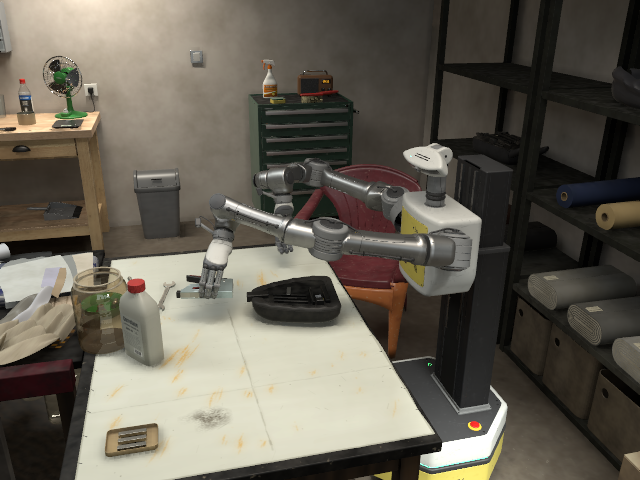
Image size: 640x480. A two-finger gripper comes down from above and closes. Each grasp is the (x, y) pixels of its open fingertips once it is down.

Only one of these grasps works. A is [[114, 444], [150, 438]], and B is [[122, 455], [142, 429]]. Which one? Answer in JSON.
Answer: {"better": "A", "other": "finger_hits_object"}

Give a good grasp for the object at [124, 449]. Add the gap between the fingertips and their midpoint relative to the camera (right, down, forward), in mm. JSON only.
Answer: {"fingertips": [[112, 446], [153, 438]], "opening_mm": 86, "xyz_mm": [-410, 443, 1301]}

